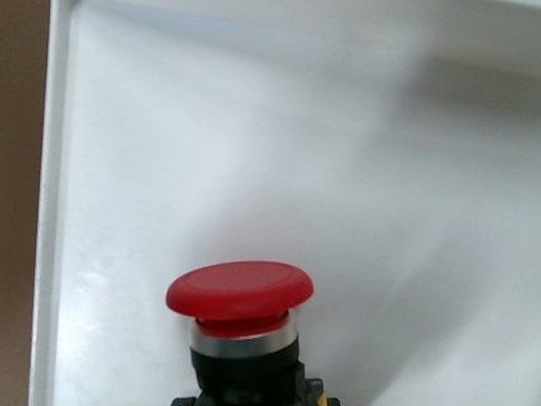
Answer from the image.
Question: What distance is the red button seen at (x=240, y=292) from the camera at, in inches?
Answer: around 5 inches

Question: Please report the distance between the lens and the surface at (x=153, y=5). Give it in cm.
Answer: around 15 centimetres

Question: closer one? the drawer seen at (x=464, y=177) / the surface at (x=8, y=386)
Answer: the drawer seen at (x=464, y=177)

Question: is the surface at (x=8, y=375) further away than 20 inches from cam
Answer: no

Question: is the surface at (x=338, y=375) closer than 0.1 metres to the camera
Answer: no

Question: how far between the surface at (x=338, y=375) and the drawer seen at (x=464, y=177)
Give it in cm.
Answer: around 10 centimetres

